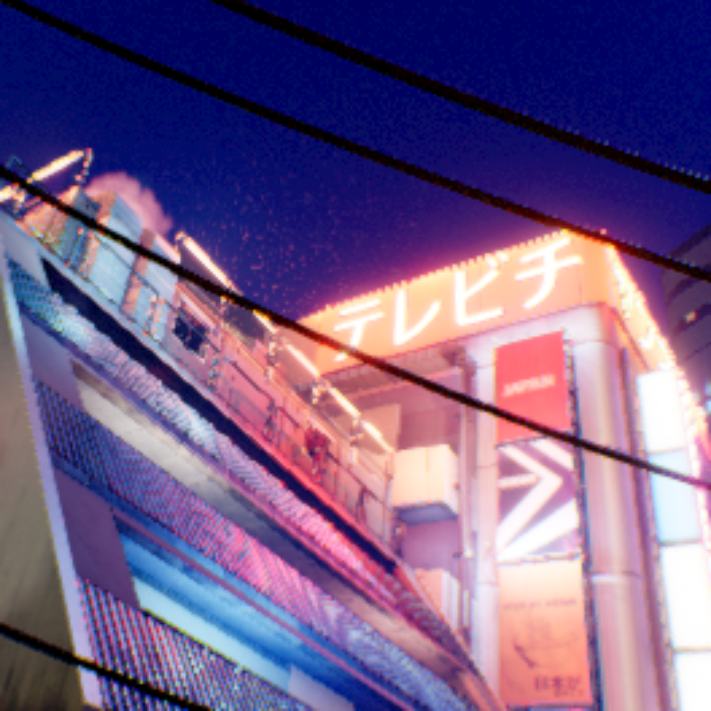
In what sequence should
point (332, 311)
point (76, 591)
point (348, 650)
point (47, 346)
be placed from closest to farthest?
point (76, 591) < point (47, 346) < point (348, 650) < point (332, 311)

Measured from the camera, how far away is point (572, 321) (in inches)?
1368

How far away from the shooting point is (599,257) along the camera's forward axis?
3632 centimetres

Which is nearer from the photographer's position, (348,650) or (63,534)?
(63,534)

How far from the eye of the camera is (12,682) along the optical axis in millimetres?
7573

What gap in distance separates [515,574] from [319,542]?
11.8 meters

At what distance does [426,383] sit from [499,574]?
87.9ft

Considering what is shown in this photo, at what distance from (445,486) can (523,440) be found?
3565 mm

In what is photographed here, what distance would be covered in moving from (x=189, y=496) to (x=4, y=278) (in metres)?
4.55

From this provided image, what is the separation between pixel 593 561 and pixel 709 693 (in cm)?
464

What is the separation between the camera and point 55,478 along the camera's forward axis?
32.2 ft

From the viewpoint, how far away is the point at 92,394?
573 inches

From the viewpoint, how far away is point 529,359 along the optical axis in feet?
110

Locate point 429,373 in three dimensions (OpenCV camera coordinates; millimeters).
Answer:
(2635, 727, 35110)

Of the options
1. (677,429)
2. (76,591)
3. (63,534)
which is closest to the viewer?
(76,591)

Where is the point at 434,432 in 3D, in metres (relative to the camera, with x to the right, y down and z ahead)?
(2.83, 3.05, 34.90)

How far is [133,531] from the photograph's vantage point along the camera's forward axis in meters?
10.9

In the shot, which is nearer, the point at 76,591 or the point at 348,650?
the point at 76,591

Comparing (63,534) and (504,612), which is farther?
(504,612)

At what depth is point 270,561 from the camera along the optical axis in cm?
1484

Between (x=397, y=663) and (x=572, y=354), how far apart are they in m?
18.9

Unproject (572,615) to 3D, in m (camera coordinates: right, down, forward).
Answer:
(6.21, 7.81, 27.21)

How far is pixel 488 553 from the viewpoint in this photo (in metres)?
30.8
